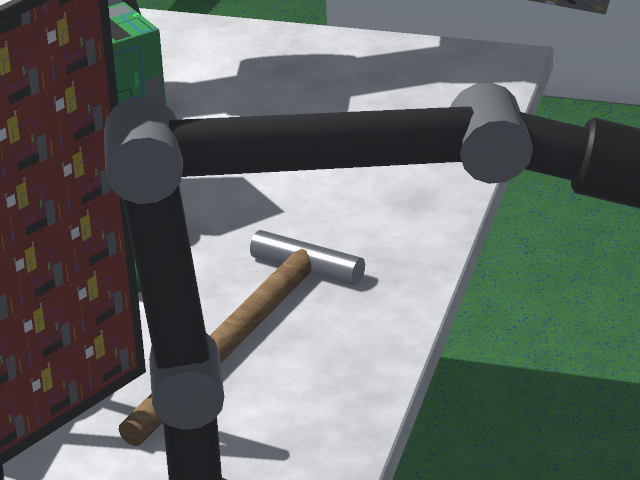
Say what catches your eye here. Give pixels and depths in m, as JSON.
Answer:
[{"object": "hammer", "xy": [260, 305], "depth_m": 1.940}]

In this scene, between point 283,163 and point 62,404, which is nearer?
point 283,163

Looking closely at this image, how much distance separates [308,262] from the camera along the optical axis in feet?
6.57

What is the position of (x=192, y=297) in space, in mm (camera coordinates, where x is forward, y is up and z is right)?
(1578, -42, -94)

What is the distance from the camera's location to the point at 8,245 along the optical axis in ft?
5.07

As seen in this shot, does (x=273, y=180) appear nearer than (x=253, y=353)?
No

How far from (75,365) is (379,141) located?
0.984 feet

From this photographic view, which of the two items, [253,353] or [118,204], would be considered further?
[253,353]

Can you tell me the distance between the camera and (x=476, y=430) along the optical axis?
2.81m

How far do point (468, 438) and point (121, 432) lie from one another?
1053mm

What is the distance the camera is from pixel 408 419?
1.84 metres

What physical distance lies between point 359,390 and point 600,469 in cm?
93.7

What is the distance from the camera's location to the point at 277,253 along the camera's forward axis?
2.02 meters

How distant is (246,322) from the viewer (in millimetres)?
1921

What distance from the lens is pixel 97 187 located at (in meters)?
1.60

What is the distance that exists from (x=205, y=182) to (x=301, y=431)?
42.4cm

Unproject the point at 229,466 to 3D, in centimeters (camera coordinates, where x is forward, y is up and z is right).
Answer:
(178.3, -18.8, -7.5)

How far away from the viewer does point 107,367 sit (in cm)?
167.8
